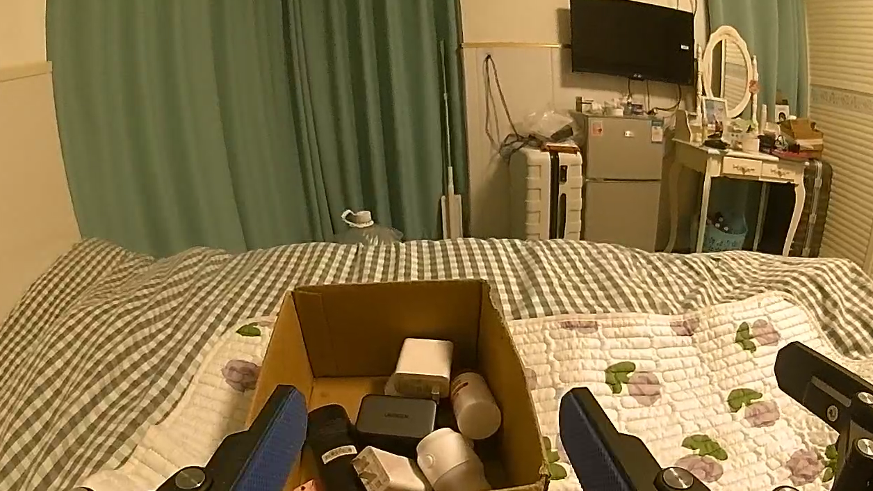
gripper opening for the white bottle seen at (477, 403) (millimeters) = 35
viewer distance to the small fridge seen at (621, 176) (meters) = 1.767
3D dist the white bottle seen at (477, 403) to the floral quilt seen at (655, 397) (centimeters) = 20.7
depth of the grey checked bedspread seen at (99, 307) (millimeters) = 450
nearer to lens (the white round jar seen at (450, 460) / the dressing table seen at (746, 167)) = white round jar
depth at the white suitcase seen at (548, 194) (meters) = 1.797
